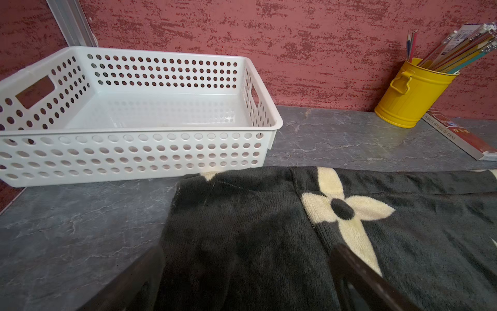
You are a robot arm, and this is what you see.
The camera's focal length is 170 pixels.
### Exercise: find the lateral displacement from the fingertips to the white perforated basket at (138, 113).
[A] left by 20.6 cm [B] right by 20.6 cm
A

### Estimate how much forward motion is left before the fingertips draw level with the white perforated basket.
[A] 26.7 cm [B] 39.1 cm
A

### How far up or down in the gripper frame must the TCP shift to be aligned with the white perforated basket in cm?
Up by 0.2 cm

